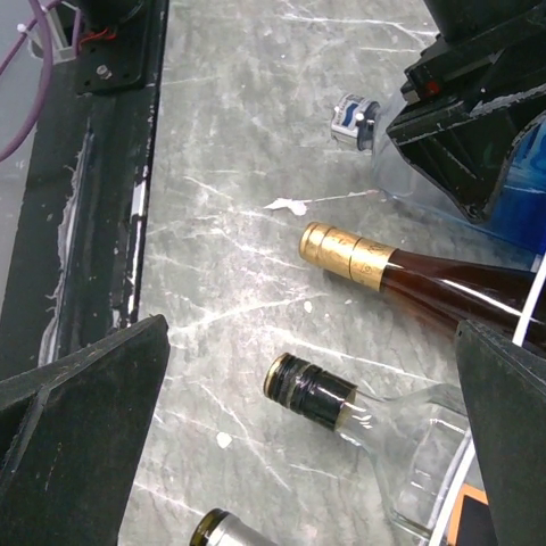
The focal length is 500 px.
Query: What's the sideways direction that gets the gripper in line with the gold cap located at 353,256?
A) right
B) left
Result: A)
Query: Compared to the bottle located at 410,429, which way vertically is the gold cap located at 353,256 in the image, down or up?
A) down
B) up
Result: B)
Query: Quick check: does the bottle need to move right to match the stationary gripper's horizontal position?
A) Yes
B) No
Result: B)
